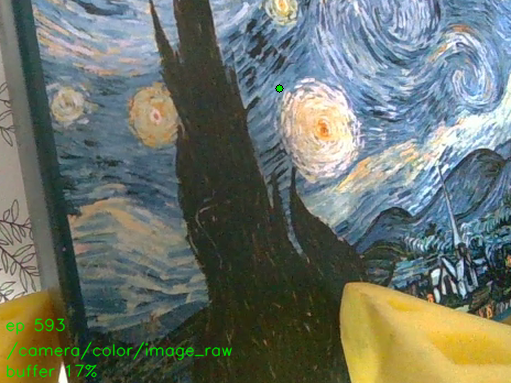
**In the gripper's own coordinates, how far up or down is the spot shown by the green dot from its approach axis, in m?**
up: 0.044

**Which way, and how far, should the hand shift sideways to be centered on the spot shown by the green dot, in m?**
right: 0.017

